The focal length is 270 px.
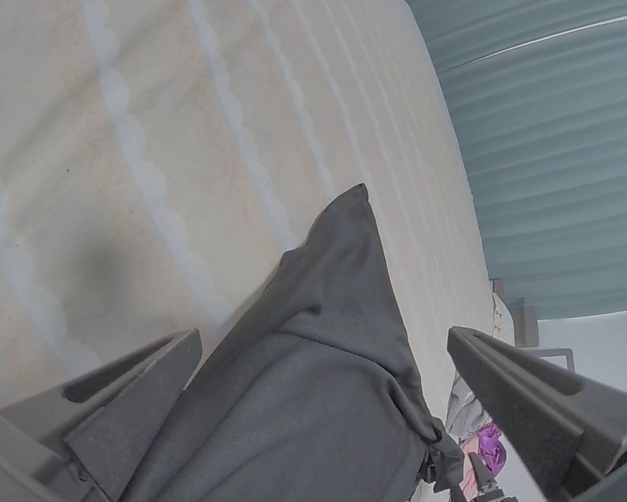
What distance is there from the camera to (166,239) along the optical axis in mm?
137

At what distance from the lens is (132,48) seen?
0.112 m

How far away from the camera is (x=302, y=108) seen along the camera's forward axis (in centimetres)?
22.6

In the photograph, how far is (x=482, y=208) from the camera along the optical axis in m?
1.373

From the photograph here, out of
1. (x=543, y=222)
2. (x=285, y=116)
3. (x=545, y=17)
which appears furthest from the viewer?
(x=543, y=222)

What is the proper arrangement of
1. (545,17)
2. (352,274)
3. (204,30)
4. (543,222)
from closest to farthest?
1. (204,30)
2. (352,274)
3. (545,17)
4. (543,222)

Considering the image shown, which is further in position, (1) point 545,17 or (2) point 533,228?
(2) point 533,228

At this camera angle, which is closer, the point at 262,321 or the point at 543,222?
the point at 262,321

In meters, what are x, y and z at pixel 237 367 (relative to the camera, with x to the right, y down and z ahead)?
(-0.044, 0.069, 0.153)

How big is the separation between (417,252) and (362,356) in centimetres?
22.2

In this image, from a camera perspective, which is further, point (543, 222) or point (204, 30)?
point (543, 222)

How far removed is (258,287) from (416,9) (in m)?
1.594

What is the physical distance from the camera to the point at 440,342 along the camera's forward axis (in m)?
0.481

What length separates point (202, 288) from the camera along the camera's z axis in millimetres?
152

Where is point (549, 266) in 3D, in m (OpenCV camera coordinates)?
(1.421, 0.149, 1.307)

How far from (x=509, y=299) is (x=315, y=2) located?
1.994 metres

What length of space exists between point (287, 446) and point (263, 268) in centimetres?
13.4

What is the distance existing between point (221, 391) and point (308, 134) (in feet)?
0.690

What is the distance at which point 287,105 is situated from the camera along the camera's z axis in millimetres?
212

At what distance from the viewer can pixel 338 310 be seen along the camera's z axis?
0.753 ft

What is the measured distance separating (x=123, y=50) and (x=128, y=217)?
97 mm

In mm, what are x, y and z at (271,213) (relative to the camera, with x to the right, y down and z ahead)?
(-31, -27, 195)

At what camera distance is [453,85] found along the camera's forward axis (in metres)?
1.117
